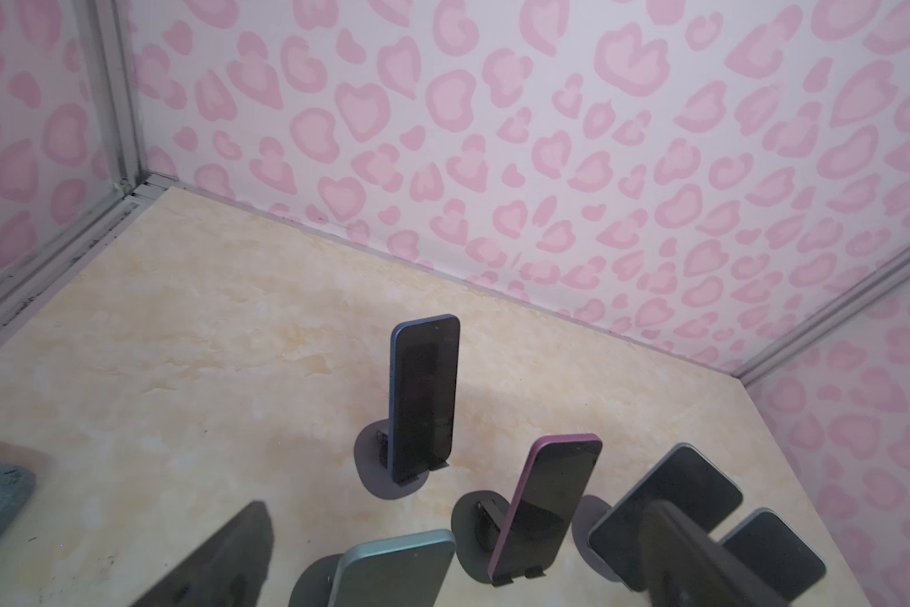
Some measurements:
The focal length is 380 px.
Tell me where the close phone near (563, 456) is, measured from the fingertips: x, y, z in millimetres, camera axes x right, y up, z forward. Answer: (89, -65, 219)
